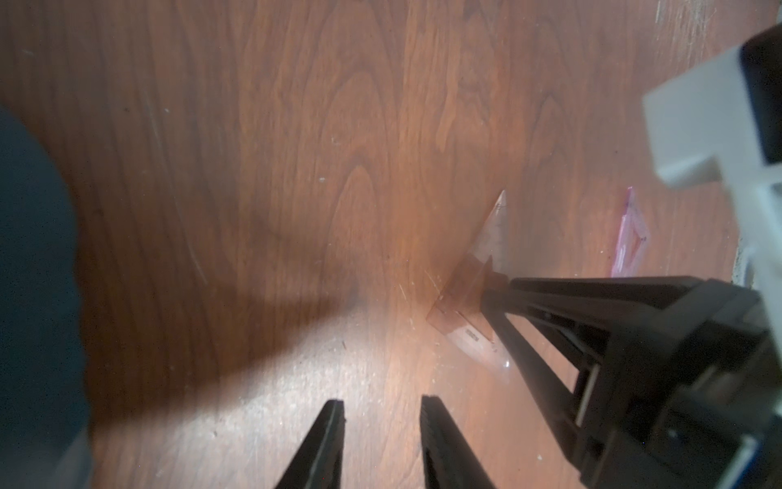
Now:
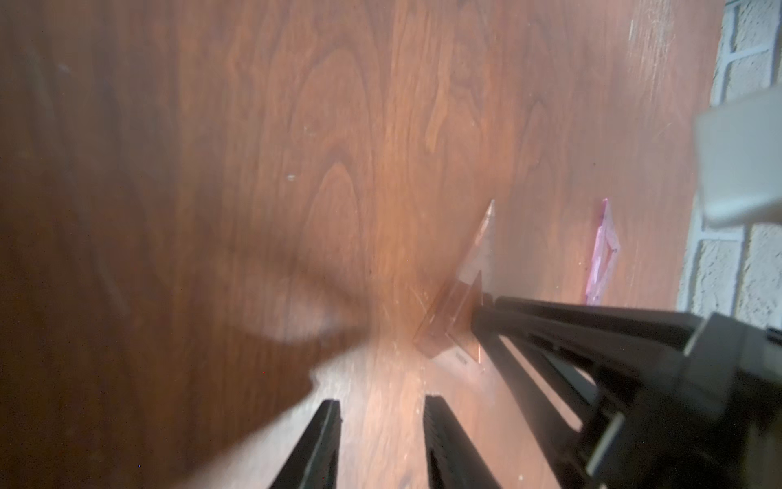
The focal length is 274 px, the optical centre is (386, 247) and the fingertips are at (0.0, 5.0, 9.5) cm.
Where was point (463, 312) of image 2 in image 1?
[472, 294]
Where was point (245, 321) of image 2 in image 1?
[288, 294]
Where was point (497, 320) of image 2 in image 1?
[501, 298]
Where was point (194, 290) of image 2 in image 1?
[251, 268]
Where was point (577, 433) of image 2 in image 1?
[571, 393]
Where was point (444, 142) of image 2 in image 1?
[453, 141]
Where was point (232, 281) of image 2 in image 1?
[278, 262]
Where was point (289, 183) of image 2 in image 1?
[320, 184]
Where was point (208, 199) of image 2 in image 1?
[261, 199]
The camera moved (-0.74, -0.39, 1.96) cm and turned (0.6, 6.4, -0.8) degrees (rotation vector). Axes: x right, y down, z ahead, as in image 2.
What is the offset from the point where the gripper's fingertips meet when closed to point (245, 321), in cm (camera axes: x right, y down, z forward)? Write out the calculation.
Match in image 1: (288, 294)
Lens distortion: small
Corrected for the turn = (288, 294) rotated by (-0.6, -6.4, 0.8) degrees = (251, 298)
Parallax in y = 298 - 321 = -23 px
Pixels from centre = 298 - 247 = 51 px
Depth = (focal length * move down - pixels from centre * move ahead) / parallax = (274 * (-0.39) - 51 * 1.96) / (-23) = (-106.86 - 99.96) / (-23) = -206.82 / (-23) = 9.0 cm
Right of the camera = (x - centre x) * depth / focal length = (245 - 386) * 9.0 / 274 = -4.6 cm
Down from the camera = (y - centre y) * depth / focal length = (321 - 247) * 9.0 / 274 = 2.4 cm
Offset = (right, down, depth) - fingertips = (-4.6, 2.4, 9.0) - (0.0, 5.0, 9.5) = (-4.6, -2.6, -0.5) cm
Between the fingers? no
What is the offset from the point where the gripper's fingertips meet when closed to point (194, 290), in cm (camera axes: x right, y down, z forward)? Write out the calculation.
Match in image 1: (251, 268)
Lens distortion: small
Corrected for the turn = (251, 268) rotated by (-0.6, -6.4, 0.8) degrees = (210, 270)
Parallax in y = 270 - 290 = -20 px
Pixels from centre = 270 - 247 = 23 px
Depth = (focal length * move down - pixels from centre * move ahead) / parallax = (274 * (-0.39) - 23 * 1.96) / (-20) = (-106.86 - 45.08) / (-20) = -151.94 / (-20) = 7.6 cm
Right of the camera = (x - centre x) * depth / focal length = (194 - 386) * 7.6 / 274 = -5.3 cm
Down from the camera = (y - centre y) * depth / focal length = (290 - 247) * 7.6 / 274 = 1.2 cm
Offset = (right, down, depth) - fingertips = (-5.3, 1.2, 7.6) - (0.0, 5.0, 9.5) = (-5.3, -3.8, -1.9) cm
Between the fingers? no
